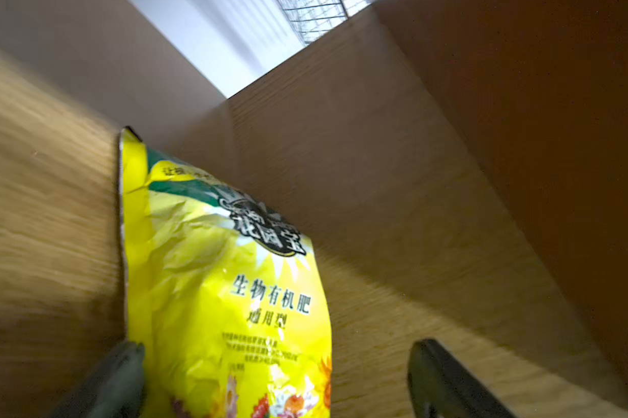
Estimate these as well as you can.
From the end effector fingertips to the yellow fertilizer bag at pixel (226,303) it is 1.8 cm.
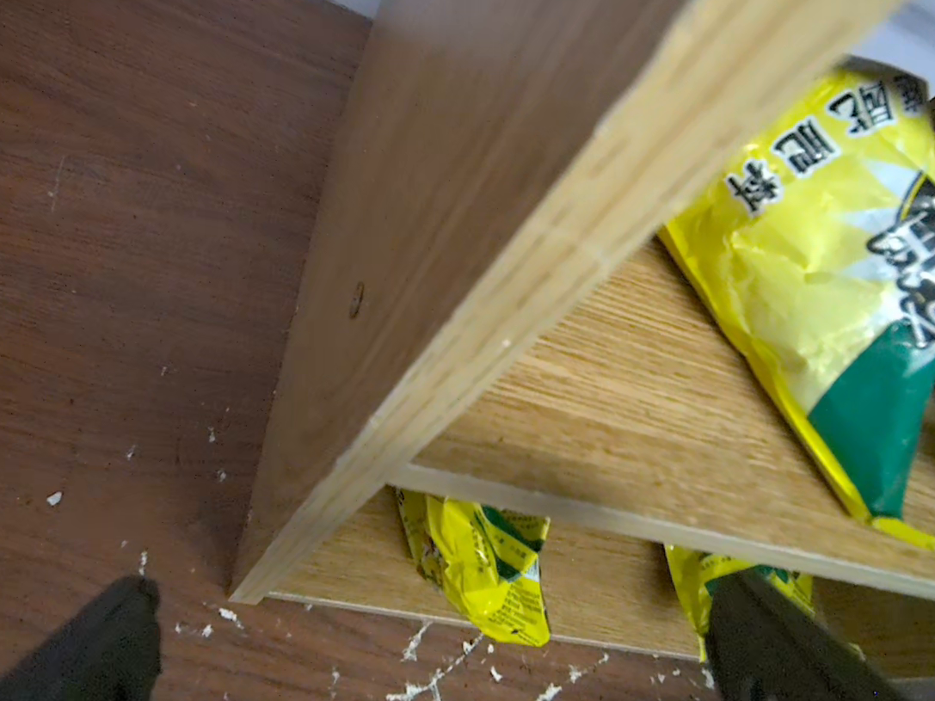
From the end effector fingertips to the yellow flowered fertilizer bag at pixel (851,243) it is 11.5 cm.
